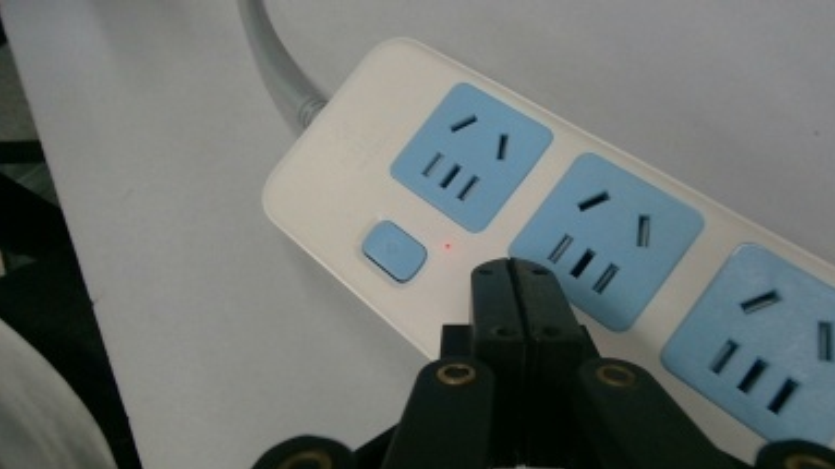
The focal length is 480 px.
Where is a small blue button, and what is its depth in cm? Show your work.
Position in the image: (393, 249)
Edge pixels: (381, 268), (408, 234)
Span in the image = √((408 - 381)² + (268 - 234)²) = 43 px
True span ≈ 1.2 cm
Depth = focal length · true span / span in the image = 480 · 1.2 / 43 = 13.4 cm
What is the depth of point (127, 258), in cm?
18.9
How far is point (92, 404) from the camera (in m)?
0.292
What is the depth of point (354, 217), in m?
0.132
